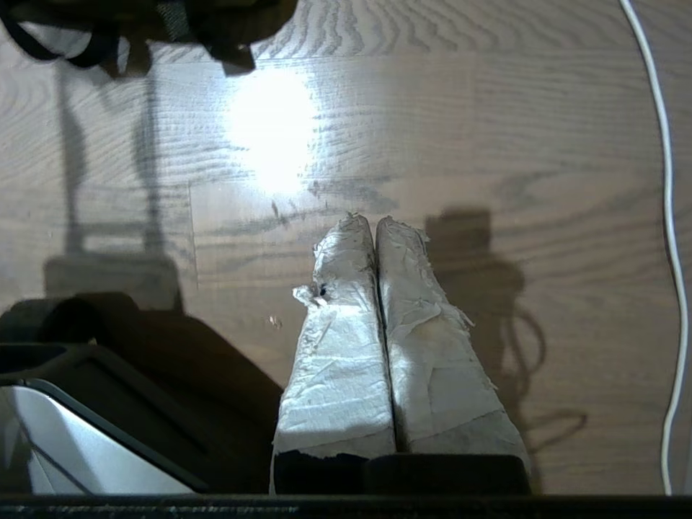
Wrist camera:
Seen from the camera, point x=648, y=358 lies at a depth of five hundred eighty-three millimetres.
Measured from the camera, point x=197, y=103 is five hundred twenty millimetres away.
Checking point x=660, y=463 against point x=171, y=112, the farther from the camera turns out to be point x=660, y=463.
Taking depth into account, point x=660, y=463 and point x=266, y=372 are five hundred thirty-seven millimetres apart.
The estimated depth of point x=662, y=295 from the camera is five hundred sixty-three millimetres.
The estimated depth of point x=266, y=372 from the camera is five hundred eighty-eight millimetres.
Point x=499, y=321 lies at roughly five hundred seventy-two millimetres from the camera.
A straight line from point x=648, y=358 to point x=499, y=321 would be one hundred ninety-five millimetres long.
